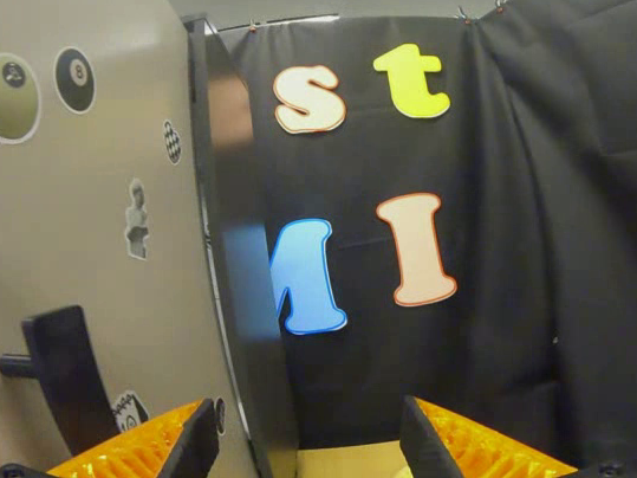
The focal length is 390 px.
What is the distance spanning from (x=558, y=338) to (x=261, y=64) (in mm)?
1143

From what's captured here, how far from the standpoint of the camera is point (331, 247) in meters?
0.936

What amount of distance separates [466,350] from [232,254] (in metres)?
0.780

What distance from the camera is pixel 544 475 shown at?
0.243ft

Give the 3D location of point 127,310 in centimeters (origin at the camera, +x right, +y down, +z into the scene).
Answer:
(-12.4, 5.2, 22.0)

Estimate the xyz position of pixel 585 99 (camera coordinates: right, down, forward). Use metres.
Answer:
(0.626, -0.373, 0.671)

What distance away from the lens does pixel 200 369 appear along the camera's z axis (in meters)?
0.320

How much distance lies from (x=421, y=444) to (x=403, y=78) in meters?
1.083

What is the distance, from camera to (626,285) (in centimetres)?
61.9

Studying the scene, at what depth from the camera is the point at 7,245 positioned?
0.407ft

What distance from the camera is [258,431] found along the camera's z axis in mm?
410

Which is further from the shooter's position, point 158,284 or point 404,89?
point 404,89

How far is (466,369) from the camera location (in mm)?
932

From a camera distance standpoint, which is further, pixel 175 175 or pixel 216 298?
pixel 216 298

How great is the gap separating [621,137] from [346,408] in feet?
3.297

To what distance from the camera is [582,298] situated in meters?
0.726

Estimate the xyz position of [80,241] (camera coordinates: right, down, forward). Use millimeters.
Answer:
(-133, 1, 183)

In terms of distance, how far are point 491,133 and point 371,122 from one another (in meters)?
0.340

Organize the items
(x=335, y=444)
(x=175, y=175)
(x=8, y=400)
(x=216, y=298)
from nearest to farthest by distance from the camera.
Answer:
(x=8, y=400)
(x=175, y=175)
(x=216, y=298)
(x=335, y=444)

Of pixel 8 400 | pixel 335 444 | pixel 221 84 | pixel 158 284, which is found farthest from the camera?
pixel 335 444

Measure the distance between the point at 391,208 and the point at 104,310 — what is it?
828 millimetres

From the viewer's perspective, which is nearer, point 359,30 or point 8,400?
point 8,400

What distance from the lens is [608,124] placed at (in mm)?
623
